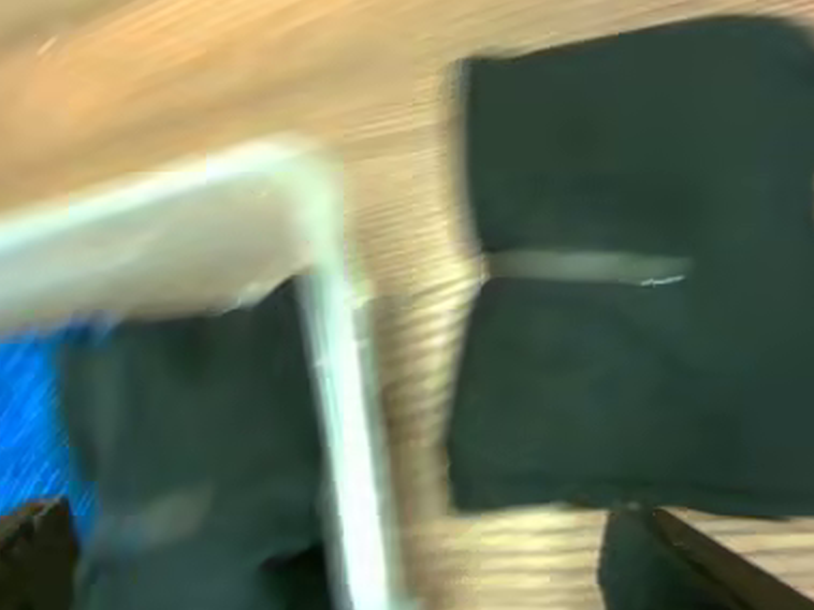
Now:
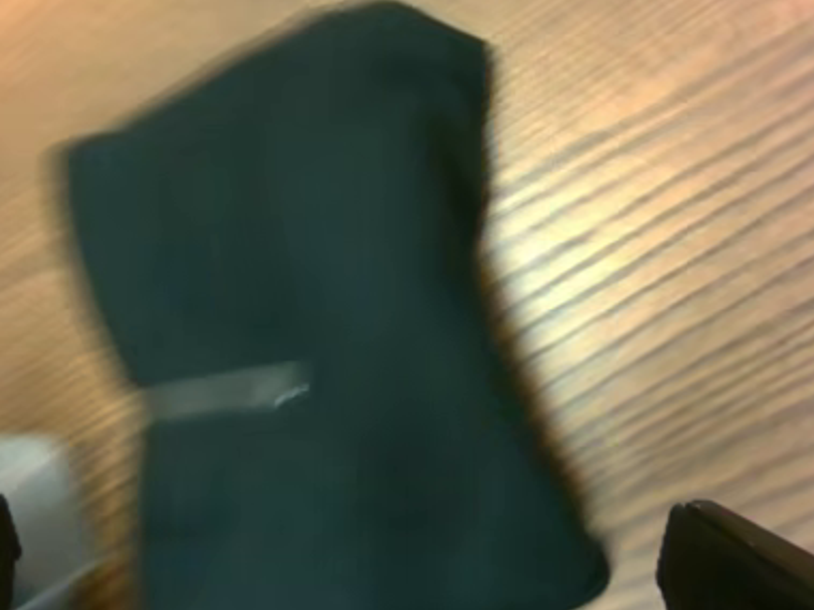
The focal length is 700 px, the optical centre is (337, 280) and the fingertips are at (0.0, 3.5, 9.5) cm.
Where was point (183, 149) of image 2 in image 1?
[591, 82]
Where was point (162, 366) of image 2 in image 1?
[519, 237]
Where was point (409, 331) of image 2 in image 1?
[779, 260]
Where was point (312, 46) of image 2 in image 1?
[729, 37]
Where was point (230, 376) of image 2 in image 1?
[597, 256]
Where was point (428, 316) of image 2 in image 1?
[797, 253]
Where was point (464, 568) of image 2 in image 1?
[761, 458]
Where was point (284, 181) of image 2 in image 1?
[689, 126]
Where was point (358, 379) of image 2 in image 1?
[725, 284]
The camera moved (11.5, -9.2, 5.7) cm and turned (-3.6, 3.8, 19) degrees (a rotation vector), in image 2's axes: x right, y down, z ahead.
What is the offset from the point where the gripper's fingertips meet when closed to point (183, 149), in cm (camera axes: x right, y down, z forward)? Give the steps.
Same point in image 1: (591, 82)
Lens distortion: small
Corrected for the turn = (591, 82) rotated by (3.6, -3.8, -19) degrees = (461, -27)
Parallax in x = 461 - 183 = 278 px
Pixels from centre = 461 - 337 = 124 px
Depth = (focal length * move right - pixels from centre * move ahead) / parallax = (700 * 11.5 - 124 * 5.7) / 278 = (8050 - 706.8) / 278 = 7343.2 / 278 = 26.4 cm
Right of the camera = (x - centre x) * depth / focal length = (183 - 337) * 26.4 / 700 = -5.8 cm
Down from the camera = (y - centre y) * depth / focal length = (149 - 280) * 26.4 / 700 = -4.9 cm
From the fingertips = (right, down, depth) - fingertips = (-5.8, -4.9, 26.4) - (0.0, 3.5, 9.5) = (-5.8, -8.4, 16.9) cm
Would closing now pinch that exact spot? no
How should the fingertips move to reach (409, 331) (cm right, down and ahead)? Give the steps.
Same point in image 1: (779, 260)
Lens distortion: small
Corrected for the turn = (779, 260) rotated by (3.6, -3.8, -19) degrees = (685, 87)
Parallax in x = 685 - 409 = 276 px
Pixels from centre = 685 - 337 = 348 px
Depth = (focal length * move right - pixels from centre * move ahead) / parallax = (700 * 11.5 - 348 * 5.7) / 276 = (8050 - 1983.6) / 276 = 6066.4 / 276 = 22.0 cm
Right of the camera = (x - centre x) * depth / focal length = (409 - 337) * 22.0 / 700 = 2.3 cm
Down from the camera = (y - centre y) * depth / focal length = (331 - 280) * 22.0 / 700 = 1.6 cm
From the fingertips = (right, down, depth) - fingertips = (2.3, 1.6, 22.0) - (0.0, 3.5, 9.5) = (2.3, -1.9, 12.5) cm
Would closing now pinch that exact spot? no
